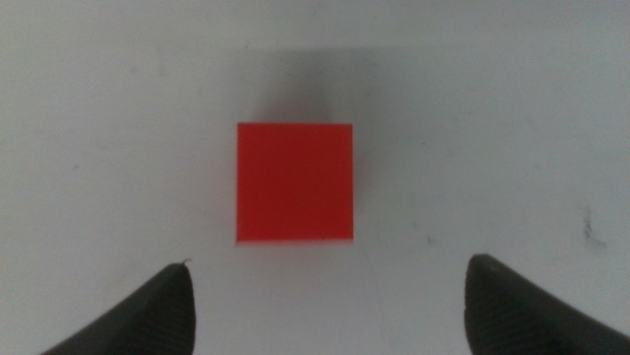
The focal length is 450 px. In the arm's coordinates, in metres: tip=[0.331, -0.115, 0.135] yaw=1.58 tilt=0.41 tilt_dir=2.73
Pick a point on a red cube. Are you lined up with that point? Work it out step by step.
Red cube: at (293, 188)
Where the gripper would land: (284, 238)
Gap right in the picture: about 0.000 m
Gap up in the picture: about 0.027 m
Picture right, in the arm's axes = (cos(yaw), sin(yaw)) = (cos(1.58), sin(1.58)) = (-0.009, 1.000)
Picture up, in the arm's axes = (-sin(yaw), cos(yaw)) = (-1.000, -0.009)
Move = gap right * picture right + gap up * picture up = 0.000 * (-0.009, 1.000) + 0.027 * (-1.000, -0.009) = (-0.027, 0.000) m
Target = tip + move = (0.331, -0.115) + (-0.027, 0.000) = (0.304, -0.115) m
Length of the move = sqrt((-0.027)^2 + 0.000^2) = 0.027 m
Lined up (within 0.02 m)? 0.027 >= 0.02, so no
